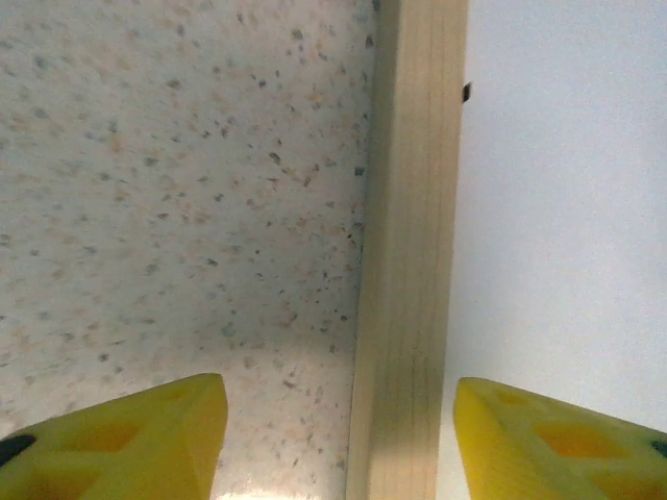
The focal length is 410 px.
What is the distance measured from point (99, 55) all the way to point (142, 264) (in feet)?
0.20

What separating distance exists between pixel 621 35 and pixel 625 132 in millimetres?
32

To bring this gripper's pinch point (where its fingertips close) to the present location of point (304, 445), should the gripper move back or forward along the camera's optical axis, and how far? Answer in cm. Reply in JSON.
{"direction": "forward", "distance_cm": 2.8}

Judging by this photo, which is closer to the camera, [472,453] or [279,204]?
[472,453]

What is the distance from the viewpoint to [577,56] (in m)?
0.13

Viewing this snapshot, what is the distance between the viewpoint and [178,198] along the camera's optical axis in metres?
0.12

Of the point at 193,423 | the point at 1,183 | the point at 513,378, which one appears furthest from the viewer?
the point at 513,378

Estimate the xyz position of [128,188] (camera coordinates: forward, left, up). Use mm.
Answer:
(114, 58, 17)

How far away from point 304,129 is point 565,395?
0.395 feet

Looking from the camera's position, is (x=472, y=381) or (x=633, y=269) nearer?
(x=472, y=381)

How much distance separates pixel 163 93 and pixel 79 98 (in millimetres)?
23

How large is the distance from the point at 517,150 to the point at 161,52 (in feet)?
0.37

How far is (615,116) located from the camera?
0.442 ft

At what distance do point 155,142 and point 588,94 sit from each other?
138 millimetres

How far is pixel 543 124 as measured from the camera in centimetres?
13.1

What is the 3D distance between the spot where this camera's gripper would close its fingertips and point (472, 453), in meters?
0.03

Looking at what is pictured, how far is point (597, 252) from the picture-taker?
0.13 m

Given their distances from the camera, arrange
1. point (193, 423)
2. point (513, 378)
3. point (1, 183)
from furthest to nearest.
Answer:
point (513, 378)
point (1, 183)
point (193, 423)

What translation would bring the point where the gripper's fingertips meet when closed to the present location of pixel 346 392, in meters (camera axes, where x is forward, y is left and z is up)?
(0.030, -0.003, -0.009)

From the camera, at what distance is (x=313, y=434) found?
0.12m

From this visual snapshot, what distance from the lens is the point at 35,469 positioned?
57mm

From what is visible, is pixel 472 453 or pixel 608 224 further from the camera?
pixel 608 224

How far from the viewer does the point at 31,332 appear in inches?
4.37

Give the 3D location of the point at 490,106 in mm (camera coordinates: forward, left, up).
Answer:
(129, -50, 46)

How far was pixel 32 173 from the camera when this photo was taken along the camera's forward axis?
11.1cm

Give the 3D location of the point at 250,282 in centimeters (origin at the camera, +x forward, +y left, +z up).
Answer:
(11.9, 2.4, -1.0)

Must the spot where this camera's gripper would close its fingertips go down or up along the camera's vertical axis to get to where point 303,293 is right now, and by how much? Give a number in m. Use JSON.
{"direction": "up", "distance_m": 0.021}
